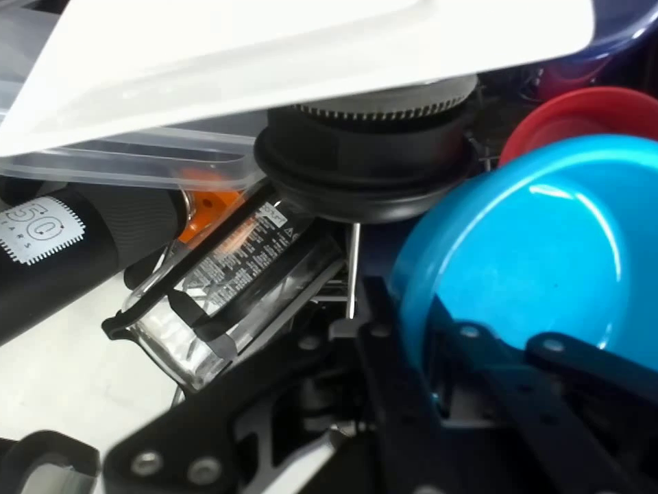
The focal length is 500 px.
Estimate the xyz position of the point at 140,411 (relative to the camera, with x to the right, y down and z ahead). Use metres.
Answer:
(-0.184, 0.161, 0.486)

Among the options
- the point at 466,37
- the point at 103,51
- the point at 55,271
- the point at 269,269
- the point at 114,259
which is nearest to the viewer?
the point at 466,37

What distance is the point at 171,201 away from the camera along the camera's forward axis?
39.3cm

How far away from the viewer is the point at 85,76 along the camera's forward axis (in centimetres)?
18.4

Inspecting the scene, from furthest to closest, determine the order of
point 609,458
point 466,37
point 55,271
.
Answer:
point 55,271, point 466,37, point 609,458

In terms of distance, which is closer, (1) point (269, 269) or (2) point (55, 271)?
(1) point (269, 269)

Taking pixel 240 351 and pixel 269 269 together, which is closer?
pixel 269 269

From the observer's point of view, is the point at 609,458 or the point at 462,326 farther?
the point at 462,326

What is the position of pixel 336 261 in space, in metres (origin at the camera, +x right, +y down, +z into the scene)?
(0.005, 0.010, 0.357)

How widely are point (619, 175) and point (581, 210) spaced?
0.028 meters

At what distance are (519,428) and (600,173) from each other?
0.359 feet

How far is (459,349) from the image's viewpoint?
0.400 feet

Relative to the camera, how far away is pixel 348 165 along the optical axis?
207 millimetres

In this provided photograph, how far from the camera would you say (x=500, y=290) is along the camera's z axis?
190mm

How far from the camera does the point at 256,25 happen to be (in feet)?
0.545

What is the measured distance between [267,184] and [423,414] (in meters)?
0.283

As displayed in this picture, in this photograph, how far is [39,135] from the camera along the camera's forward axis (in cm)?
16.1

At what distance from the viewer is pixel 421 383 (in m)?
0.099

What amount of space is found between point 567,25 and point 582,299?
122mm

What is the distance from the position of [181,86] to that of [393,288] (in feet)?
0.301

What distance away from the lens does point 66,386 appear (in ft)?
1.337

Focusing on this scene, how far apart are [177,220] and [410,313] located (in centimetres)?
30.2

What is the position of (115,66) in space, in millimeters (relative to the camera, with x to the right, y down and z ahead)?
(-80, -67, 185)
